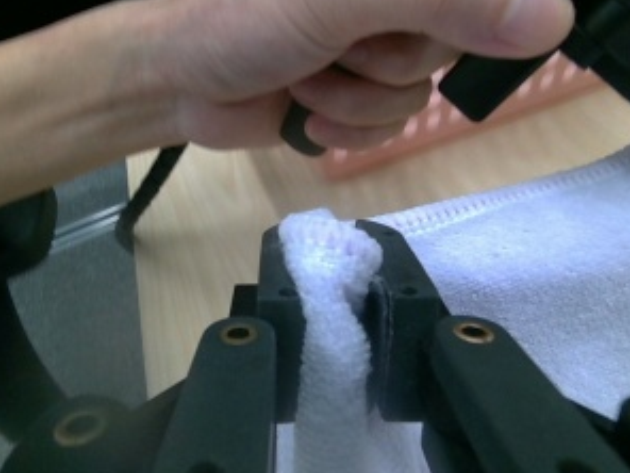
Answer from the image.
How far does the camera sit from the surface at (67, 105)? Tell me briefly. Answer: That's 5.9 inches.
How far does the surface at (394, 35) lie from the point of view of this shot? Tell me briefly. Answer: Estimated at 5.4 inches.
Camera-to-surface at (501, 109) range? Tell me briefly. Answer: That's 11.4 inches.
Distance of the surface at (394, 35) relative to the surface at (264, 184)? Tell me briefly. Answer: 6.9 inches or so.
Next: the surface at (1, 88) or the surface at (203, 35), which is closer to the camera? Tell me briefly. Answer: The surface at (203, 35).
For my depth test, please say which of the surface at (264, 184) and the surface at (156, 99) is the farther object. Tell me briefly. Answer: The surface at (264, 184), it's more distant.
